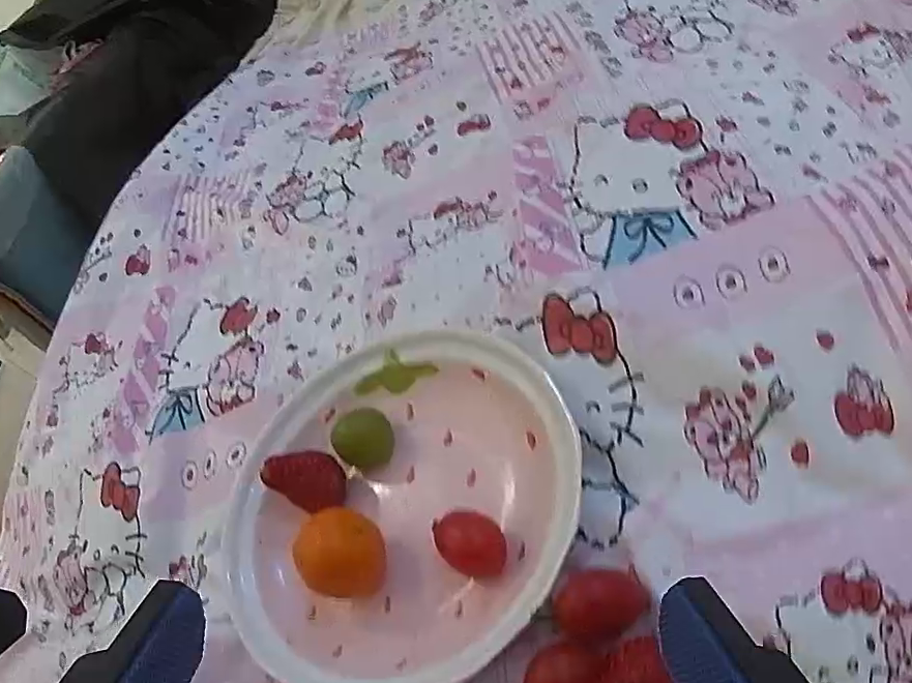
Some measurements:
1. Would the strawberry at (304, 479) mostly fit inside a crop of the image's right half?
no
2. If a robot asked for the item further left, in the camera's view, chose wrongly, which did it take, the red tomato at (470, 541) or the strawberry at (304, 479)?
the red tomato
